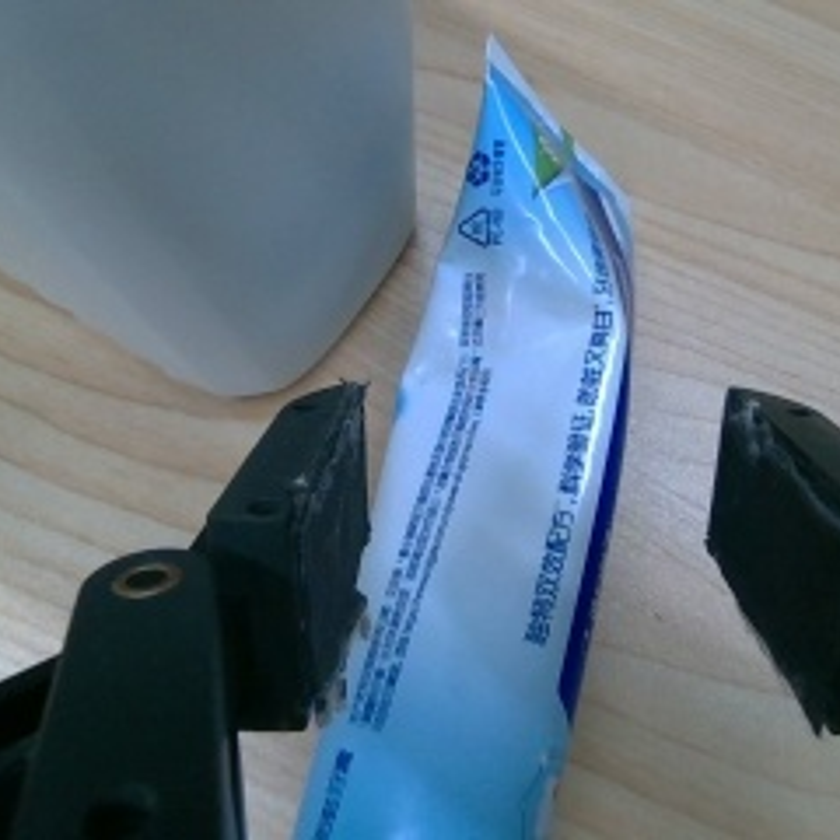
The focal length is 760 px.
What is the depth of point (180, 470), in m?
0.160
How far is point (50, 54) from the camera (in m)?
0.067
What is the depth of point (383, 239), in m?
0.156
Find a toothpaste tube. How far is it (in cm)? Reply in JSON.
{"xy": [439, 757], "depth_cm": 11.4}
